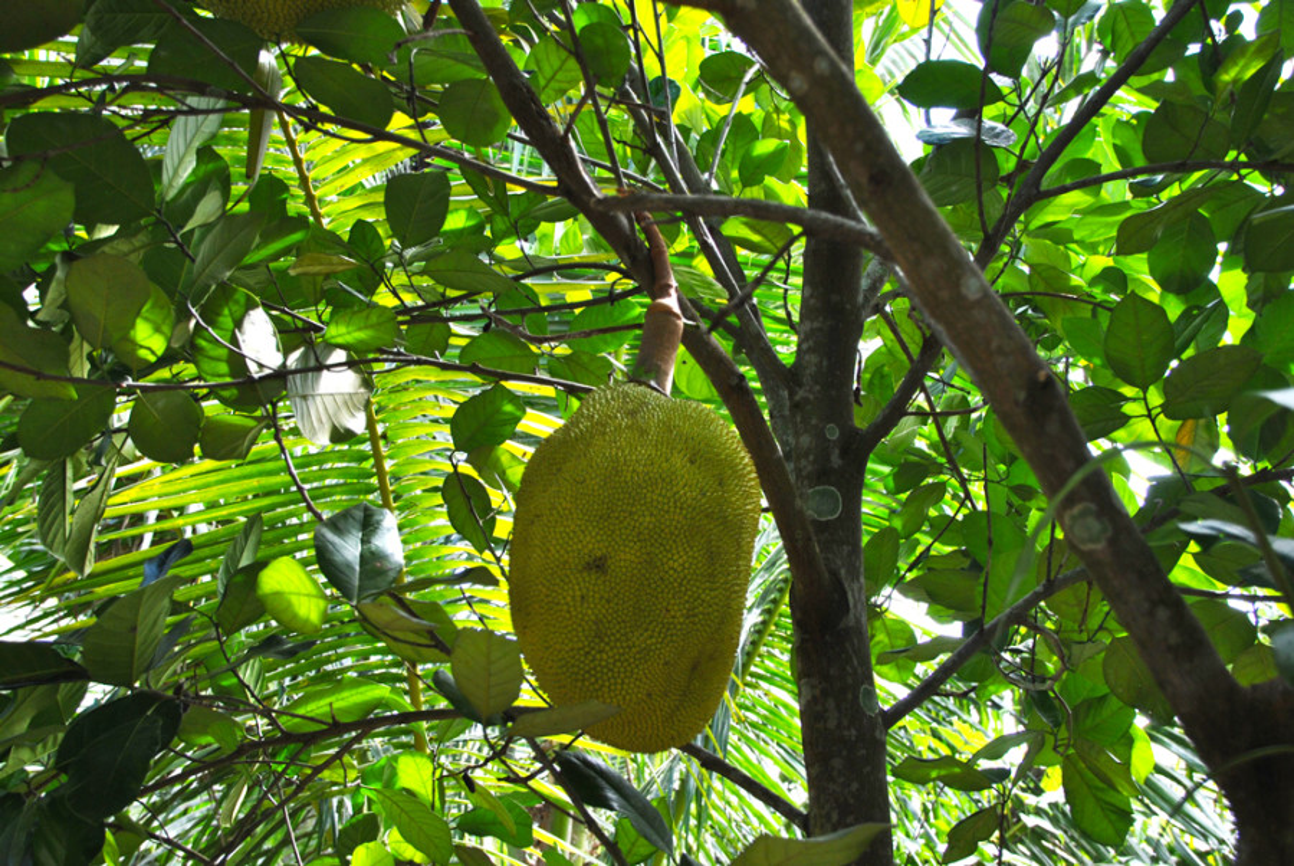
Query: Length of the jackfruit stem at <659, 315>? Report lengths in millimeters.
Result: approximately 185 mm
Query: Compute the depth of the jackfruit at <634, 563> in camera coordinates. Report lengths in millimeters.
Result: approximately 1249 mm
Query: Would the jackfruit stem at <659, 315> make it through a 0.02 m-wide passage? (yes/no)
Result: no
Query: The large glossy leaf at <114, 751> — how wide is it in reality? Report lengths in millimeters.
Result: approximately 83 mm
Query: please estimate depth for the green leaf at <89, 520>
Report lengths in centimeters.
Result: approximately 146.1 cm
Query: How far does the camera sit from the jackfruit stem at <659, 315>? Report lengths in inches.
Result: approximately 55.1 in
